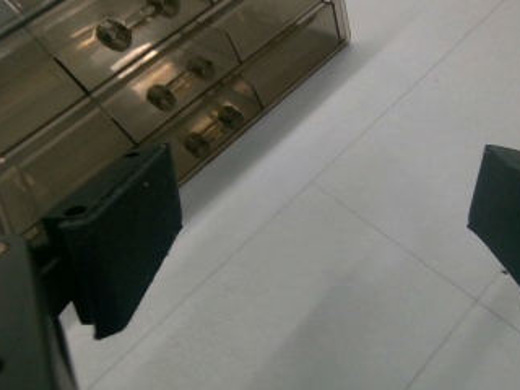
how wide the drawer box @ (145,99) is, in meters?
Close to 0.026 meters.
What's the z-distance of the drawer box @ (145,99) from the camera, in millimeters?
164 millimeters, roughly.
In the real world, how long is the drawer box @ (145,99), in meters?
Somewhere around 0.067 meters.
